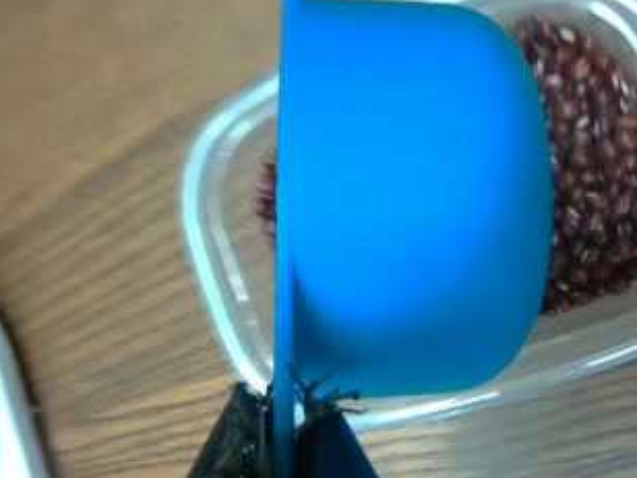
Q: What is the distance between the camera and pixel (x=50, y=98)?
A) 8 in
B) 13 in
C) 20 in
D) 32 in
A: B
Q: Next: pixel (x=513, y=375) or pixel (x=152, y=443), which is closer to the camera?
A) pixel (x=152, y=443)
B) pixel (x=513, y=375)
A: B
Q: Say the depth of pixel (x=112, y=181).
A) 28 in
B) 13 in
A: B
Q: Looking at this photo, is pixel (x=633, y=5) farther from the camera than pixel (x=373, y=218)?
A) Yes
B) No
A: A
